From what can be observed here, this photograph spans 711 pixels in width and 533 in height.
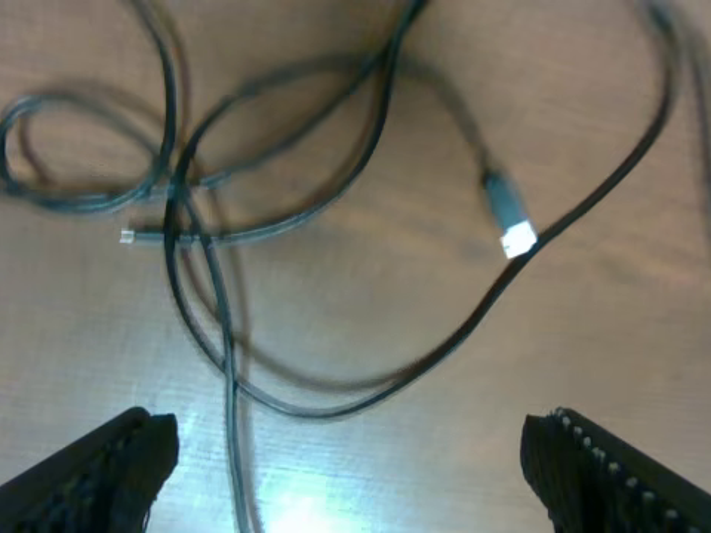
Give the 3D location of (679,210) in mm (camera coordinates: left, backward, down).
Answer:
(-184, -273, -32)

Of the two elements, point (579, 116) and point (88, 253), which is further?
point (579, 116)

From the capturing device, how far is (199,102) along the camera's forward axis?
0.231m

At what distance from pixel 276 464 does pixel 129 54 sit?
0.693 feet

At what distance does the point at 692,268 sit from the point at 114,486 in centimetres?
30.6

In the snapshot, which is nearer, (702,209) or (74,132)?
(74,132)

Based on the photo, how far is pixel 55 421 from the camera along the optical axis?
223mm

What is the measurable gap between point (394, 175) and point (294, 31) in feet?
0.285

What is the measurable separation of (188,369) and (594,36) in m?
0.278

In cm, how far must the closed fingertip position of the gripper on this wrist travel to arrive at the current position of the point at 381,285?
15.4

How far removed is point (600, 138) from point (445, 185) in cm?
9.4

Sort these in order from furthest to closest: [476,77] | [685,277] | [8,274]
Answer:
1. [685,277]
2. [476,77]
3. [8,274]

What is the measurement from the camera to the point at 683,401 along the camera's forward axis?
10.83 inches

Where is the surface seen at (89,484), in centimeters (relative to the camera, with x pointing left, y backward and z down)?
(4.1, -7.2, 3.3)

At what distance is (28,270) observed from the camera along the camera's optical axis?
221 millimetres

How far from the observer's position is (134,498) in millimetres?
87

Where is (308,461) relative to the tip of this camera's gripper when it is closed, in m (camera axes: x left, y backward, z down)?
(0.022, -0.147, 0.064)

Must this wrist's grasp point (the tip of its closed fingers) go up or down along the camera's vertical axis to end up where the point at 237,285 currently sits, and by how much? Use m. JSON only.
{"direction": "up", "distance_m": 0.025}

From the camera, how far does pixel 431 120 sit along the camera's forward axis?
249 millimetres

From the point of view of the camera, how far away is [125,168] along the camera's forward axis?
227 mm

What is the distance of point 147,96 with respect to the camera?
22.8 centimetres

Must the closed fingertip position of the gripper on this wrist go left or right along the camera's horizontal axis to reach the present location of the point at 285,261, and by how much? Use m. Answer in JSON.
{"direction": "left", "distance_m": 0.034}

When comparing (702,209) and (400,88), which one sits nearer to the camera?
(400,88)

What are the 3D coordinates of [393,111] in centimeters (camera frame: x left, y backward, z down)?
(-1.9, -24.6, -7.9)

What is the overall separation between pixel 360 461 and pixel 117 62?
229 millimetres

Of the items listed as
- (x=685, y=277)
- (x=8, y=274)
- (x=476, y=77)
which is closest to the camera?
(x=8, y=274)

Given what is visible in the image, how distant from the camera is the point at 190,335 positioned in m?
0.232
